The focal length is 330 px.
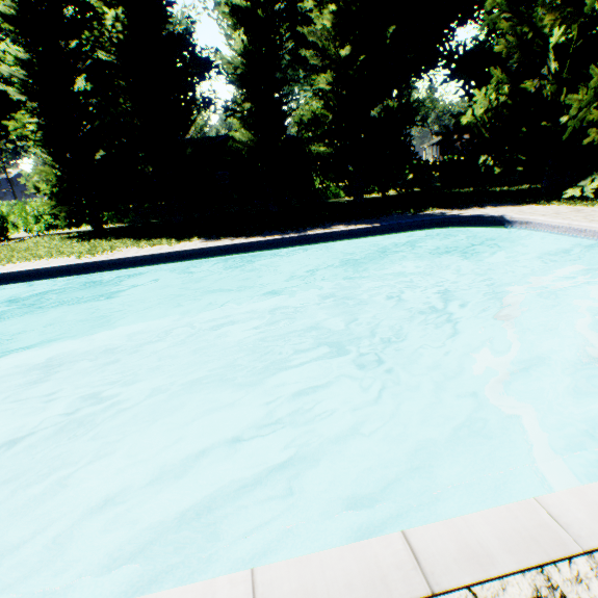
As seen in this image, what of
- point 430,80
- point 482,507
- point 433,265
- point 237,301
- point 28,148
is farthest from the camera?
point 430,80

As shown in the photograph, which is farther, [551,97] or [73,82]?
[73,82]

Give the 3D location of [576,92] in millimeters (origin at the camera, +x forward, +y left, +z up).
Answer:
(12276, -10014, 7490)

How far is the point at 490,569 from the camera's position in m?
1.70

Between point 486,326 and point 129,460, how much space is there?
27.8ft

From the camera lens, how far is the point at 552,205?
1234 cm

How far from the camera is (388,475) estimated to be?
4981 millimetres

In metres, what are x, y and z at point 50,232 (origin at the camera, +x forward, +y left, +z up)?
(20.23, 15.57, 4.17)

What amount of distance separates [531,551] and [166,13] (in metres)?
20.7

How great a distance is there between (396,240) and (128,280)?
9157 millimetres

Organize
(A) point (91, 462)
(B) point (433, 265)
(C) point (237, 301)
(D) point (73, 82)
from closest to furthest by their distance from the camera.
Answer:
(A) point (91, 462) < (C) point (237, 301) < (B) point (433, 265) < (D) point (73, 82)

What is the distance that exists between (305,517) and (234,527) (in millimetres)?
971

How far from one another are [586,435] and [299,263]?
8.38 meters

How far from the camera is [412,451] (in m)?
5.32

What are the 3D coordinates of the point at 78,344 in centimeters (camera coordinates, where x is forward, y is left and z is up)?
(1084, 734, -152)

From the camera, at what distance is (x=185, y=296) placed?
11031mm

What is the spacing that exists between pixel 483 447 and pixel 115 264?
1048 centimetres

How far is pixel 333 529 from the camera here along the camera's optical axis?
4354mm

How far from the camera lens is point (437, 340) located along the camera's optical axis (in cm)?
824

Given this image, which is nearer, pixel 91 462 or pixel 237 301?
pixel 91 462

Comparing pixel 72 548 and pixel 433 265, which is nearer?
pixel 72 548

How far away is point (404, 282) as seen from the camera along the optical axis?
40.0ft

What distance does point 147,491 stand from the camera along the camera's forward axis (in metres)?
5.25
